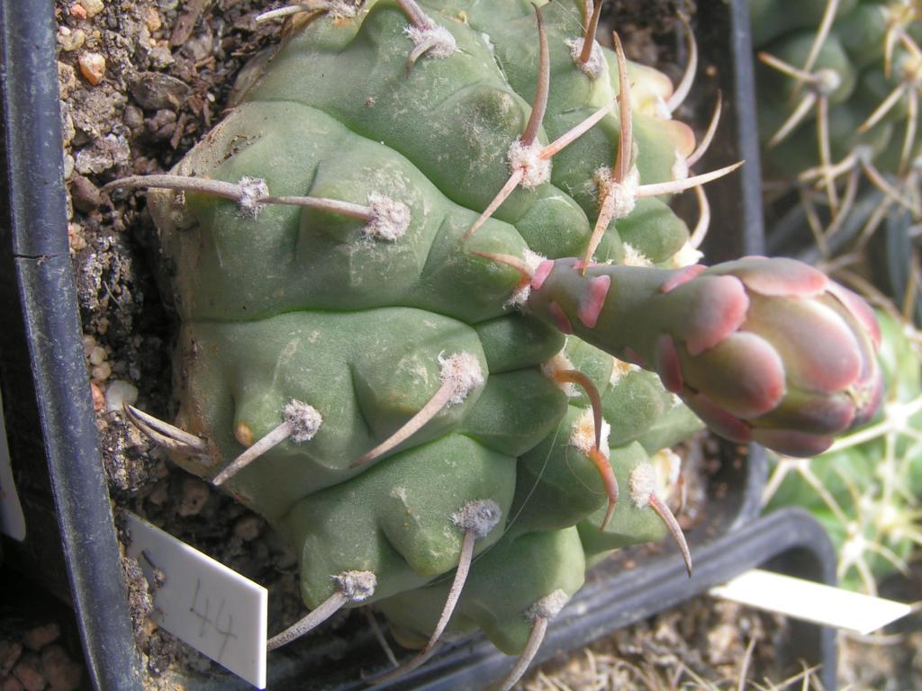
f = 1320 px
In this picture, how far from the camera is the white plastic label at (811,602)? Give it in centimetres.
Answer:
14.9 centimetres
